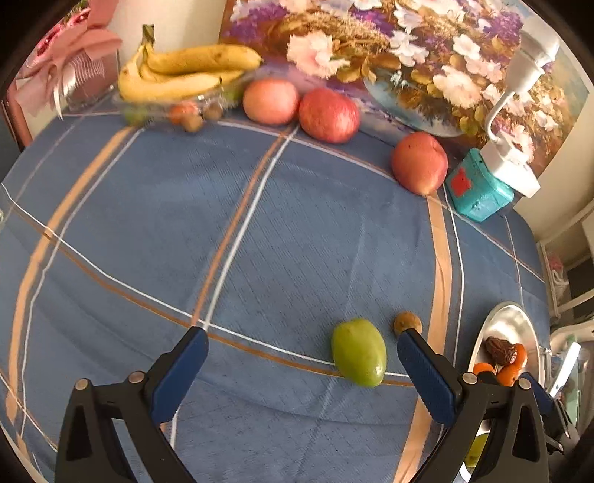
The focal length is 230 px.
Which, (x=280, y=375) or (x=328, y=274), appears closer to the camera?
(x=280, y=375)

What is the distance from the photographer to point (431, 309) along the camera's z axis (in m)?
0.193

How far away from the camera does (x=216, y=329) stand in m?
0.152

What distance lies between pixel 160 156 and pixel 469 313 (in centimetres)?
39.0

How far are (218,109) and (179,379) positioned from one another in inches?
11.16

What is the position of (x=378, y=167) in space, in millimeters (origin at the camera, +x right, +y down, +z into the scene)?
(99, -118, 260)

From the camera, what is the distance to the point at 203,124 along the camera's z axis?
0.761ft

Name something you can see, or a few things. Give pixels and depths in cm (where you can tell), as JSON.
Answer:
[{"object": "small brown walnut", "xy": [407, 323]}, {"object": "green jujube", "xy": [358, 352], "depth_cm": 13.8}]

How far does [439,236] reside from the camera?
23.1cm

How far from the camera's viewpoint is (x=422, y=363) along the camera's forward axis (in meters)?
0.077

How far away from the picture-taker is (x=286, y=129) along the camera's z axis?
10.01 inches

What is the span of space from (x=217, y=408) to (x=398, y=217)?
24.3cm

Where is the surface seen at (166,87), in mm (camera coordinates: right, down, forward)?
(-155, -200, 171)

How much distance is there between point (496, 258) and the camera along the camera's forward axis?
256 millimetres

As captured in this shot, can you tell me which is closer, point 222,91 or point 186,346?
point 186,346

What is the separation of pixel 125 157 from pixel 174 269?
17.4 centimetres

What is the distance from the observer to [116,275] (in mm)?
146

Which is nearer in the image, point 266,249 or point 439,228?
point 266,249
